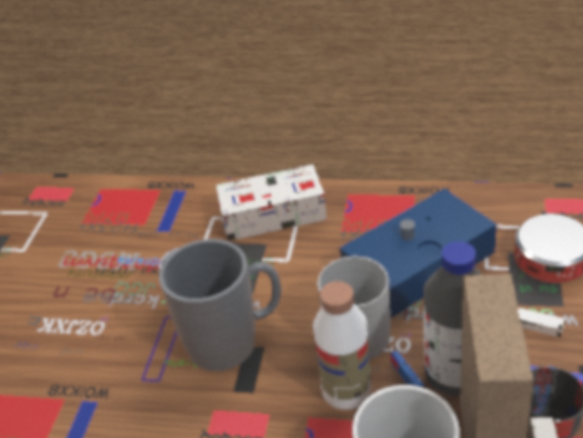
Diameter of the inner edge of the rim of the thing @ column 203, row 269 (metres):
0.081 m
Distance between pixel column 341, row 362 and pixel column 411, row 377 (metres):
0.089 m
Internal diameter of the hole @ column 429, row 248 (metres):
0.027 m
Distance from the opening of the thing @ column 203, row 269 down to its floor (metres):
0.112 m
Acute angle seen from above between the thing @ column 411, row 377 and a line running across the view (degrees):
64 deg
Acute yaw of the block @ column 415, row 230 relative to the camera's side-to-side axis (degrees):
34 deg
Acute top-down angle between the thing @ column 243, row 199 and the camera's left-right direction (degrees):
12 deg
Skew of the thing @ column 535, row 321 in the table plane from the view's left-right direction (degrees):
25 deg
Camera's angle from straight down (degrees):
49 deg
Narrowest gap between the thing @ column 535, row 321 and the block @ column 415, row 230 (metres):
0.081 m
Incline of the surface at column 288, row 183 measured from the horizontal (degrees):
0 deg
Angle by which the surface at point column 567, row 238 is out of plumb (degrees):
90 deg
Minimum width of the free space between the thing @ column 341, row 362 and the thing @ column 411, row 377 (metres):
0.030 m
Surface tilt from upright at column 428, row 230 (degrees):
90 deg
